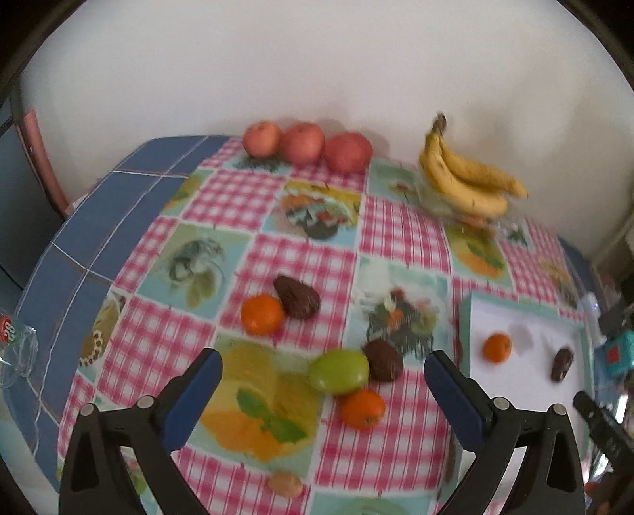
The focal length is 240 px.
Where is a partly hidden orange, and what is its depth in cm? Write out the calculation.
Location: (260, 313)
Endpoints: (241, 321), (282, 308)
Apparent size = sqrt((282 - 241)^2 + (321 - 308)^2) = 43 px
Actual size ≈ 3.9 cm
Depth = focal length * actual size / apparent size = 240 * 3.9 / 43 = 21.8 cm
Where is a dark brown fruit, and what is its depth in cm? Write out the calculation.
Location: (300, 301)
Endpoints: (275, 290), (318, 310)
Apparent size = sqrt((318 - 275)^2 + (310 - 290)^2) = 47 px
Actual size ≈ 4.6 cm
Depth = focal length * actual size / apparent size = 240 * 4.6 / 47 = 23.5 cm
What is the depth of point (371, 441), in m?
0.176
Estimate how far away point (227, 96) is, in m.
0.369
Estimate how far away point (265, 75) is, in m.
0.329
